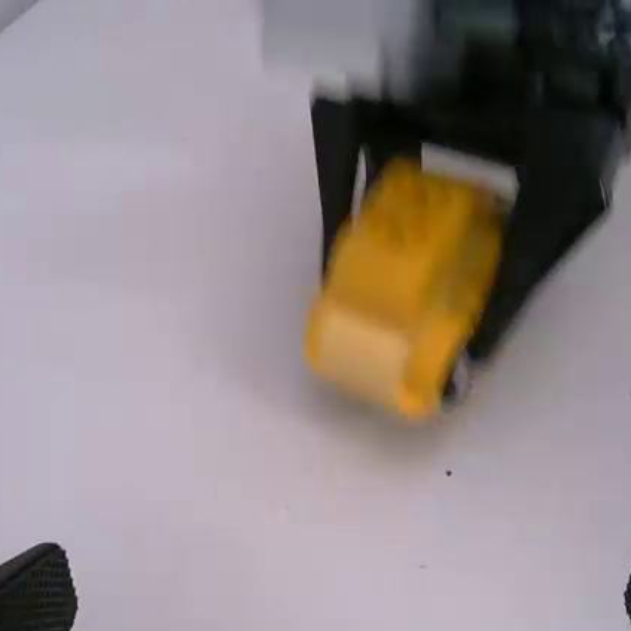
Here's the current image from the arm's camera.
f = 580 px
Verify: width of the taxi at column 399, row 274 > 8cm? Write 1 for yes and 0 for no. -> 0
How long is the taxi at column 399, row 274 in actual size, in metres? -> about 0.081m
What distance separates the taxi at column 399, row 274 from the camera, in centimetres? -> about 18.5cm
